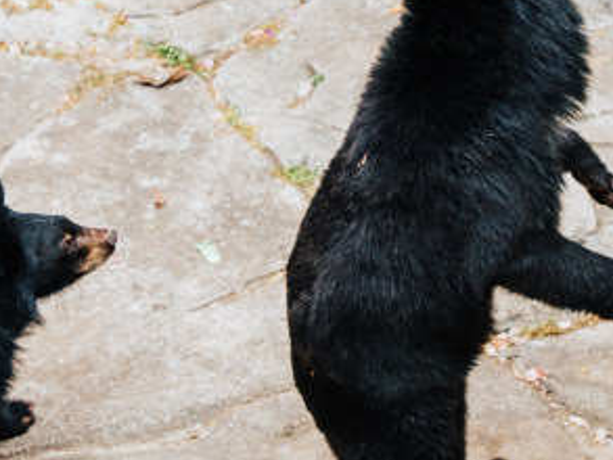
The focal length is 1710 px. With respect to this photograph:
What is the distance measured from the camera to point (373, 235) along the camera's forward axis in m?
3.55

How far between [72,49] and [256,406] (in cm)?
186

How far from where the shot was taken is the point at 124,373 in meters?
4.51

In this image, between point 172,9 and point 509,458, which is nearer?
point 509,458

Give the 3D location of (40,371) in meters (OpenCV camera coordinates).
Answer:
(-0.70, 0.37, 4.54)

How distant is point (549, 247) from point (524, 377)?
84cm

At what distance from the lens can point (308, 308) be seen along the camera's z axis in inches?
142

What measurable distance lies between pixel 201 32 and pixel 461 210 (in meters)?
2.47

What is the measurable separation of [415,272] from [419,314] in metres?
0.09

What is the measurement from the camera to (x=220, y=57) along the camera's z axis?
18.8 ft

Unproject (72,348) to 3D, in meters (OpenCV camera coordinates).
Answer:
(-0.63, 0.32, 4.63)

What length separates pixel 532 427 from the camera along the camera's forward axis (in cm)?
425

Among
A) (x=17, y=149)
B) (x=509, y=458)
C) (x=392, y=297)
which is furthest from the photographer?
(x=17, y=149)

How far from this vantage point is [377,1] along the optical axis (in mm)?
6033

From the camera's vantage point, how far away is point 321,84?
5590 mm

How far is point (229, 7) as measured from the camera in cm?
596

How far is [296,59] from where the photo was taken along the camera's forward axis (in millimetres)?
5724

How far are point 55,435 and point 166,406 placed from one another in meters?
0.29

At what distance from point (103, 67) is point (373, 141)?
222 centimetres

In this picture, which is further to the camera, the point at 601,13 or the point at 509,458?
the point at 601,13

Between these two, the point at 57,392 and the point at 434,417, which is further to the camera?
the point at 57,392

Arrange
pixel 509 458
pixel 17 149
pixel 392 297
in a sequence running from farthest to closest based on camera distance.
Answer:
pixel 17 149
pixel 509 458
pixel 392 297

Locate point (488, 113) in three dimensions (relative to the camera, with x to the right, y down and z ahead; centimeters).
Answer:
(38, -24, 360)
